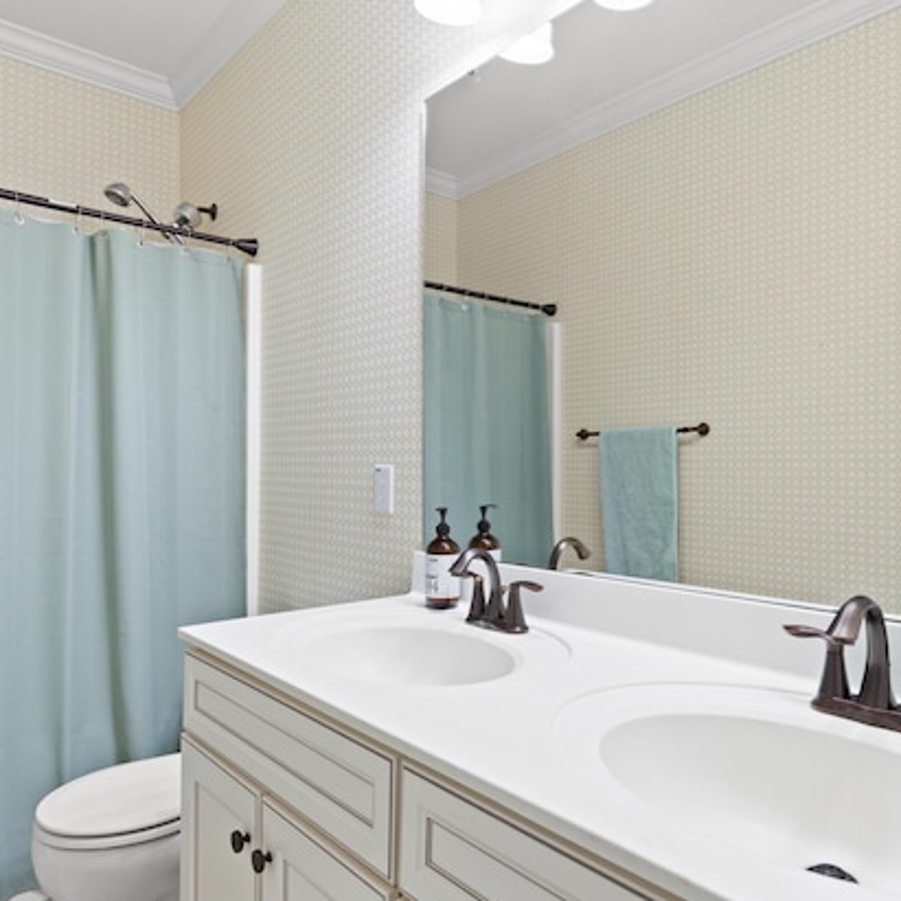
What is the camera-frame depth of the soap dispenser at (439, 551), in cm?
145.5
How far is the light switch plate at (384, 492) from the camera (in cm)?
164.9
